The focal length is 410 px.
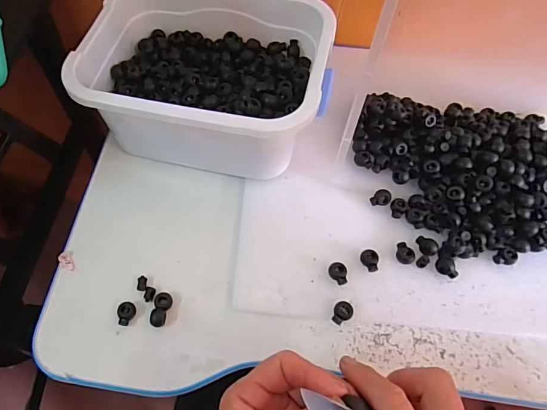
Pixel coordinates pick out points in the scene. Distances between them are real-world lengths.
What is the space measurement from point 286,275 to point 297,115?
0.526 ft

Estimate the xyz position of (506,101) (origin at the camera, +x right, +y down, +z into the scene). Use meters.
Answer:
(0.280, -0.126, 0.522)

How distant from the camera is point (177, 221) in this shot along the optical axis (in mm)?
445

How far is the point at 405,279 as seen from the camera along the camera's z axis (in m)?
0.424

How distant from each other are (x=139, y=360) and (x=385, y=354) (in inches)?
9.22

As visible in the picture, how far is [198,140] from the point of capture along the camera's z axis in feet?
1.500

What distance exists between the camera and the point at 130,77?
44.1 cm

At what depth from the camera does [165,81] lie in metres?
0.436

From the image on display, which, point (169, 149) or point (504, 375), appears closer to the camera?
point (504, 375)

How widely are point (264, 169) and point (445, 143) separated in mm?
199

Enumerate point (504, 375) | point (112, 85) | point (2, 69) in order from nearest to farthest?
1. point (2, 69)
2. point (504, 375)
3. point (112, 85)

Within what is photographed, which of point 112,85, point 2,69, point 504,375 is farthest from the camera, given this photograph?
point 112,85

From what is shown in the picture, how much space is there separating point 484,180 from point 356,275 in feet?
0.549

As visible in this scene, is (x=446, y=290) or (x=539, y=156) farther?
(x=539, y=156)

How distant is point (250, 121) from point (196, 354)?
22.3 centimetres

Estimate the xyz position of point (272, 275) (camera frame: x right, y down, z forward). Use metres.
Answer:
(-0.002, 0.072, 0.415)

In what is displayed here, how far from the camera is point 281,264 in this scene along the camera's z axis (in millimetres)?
421

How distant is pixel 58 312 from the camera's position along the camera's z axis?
1.261 feet

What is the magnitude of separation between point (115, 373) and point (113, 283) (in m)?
0.085

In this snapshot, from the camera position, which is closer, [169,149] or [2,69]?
[2,69]

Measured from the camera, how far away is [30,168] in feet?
1.857

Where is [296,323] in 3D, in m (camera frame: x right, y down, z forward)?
(0.020, 0.116, 0.401)

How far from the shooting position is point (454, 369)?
1.315 feet
